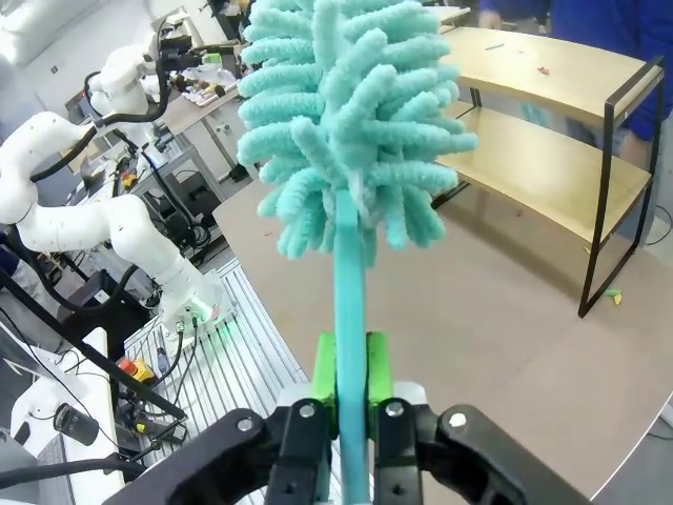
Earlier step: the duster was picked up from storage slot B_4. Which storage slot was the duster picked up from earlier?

The duster was picked up from storage slot B_4.

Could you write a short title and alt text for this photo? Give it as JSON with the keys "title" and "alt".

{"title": "Robot Gripper Holding a Fluffy Duster", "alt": "A gripper with green fingertips holds a fluffy teal duster upright in front of a small two-level wooden shelf, with a white robot arm on the left."}

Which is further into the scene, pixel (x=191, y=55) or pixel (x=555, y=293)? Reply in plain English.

My answer is pixel (x=191, y=55).

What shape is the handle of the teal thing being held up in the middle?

Long, straight and narrow

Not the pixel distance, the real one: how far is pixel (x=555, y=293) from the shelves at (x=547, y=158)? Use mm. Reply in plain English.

218 millimeters

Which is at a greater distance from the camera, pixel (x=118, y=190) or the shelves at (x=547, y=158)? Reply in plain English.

Pixel (x=118, y=190) is the more distant one.

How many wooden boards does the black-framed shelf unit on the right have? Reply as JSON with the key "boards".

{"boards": 2}

